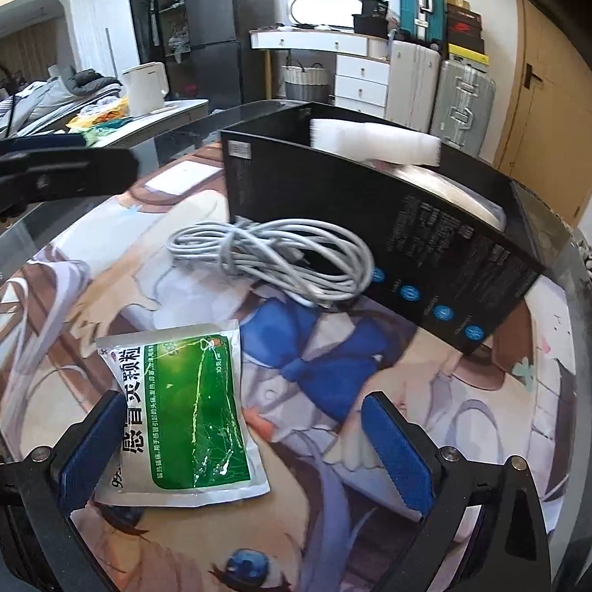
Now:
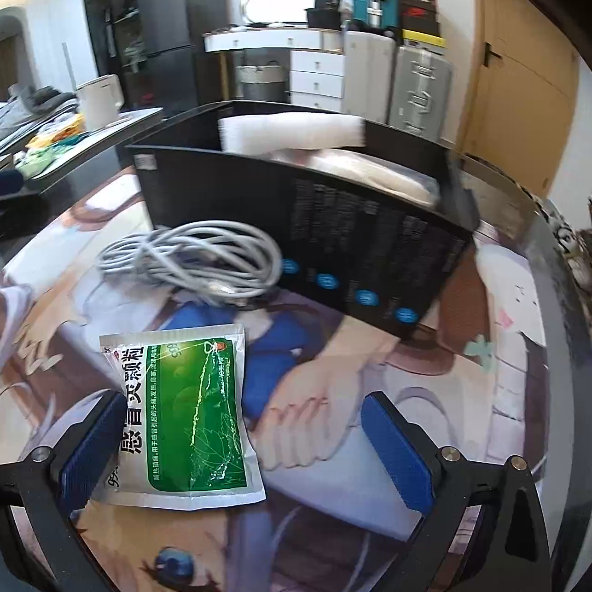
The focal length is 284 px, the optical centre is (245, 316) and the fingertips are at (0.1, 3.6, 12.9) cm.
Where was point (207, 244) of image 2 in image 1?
[311, 242]
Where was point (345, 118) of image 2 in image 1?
[425, 138]
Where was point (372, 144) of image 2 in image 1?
[444, 165]
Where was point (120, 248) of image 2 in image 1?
[196, 234]
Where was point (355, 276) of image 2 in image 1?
[439, 292]
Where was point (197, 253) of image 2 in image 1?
[286, 250]
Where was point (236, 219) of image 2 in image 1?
[333, 222]
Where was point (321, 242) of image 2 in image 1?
[414, 257]
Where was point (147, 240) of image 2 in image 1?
[236, 229]
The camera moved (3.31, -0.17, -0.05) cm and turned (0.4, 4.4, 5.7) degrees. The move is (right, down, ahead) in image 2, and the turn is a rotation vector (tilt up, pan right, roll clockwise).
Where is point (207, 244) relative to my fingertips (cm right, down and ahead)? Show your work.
Match in image 1: (311, 242)
Lens distortion: small
With the camera's turn undone = (311, 242) rotated by (-0.4, -4.4, -5.7) degrees = (281, 240)
Parallax in x = 281 - 207 = 74 px
Pixels from centre = 281 - 245 = 36 px
Depth = (focal length · move right - pixels from centre · move ahead) / parallax = (284 · 3.31 - 36 · (-0.05)) / 74 = (940.04 - (-1.8)) / 74 = 941.84 / 74 = 12.7 cm
Right of the camera = (x - centre x) · depth / focal length = (207 - 245) · 12.7 / 284 = -1.7 cm
Down from the camera = (y - centre y) · depth / focal length = (244 - 316) · 12.7 / 284 = -3.2 cm
From the fingertips = (right, down, depth) - fingertips = (-1.7, -3.2, 12.7) - (0.1, 3.6, 12.9) = (-1.8, -6.8, -0.2) cm
Between the fingers? no
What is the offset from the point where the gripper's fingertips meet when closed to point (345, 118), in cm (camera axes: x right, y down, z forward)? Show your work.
Match in image 1: (425, 138)
Lens distortion: too large to triangulate
Depth ≈ 14.1 cm
Right of the camera ≈ 6.4 cm
Down from the camera ≈ -12.7 cm
From the fingertips = (right, down, depth) - fingertips = (6.4, -12.7, 14.1) - (0.1, 3.6, 12.9) = (6.3, -16.3, 1.2) cm
Between the fingers? no
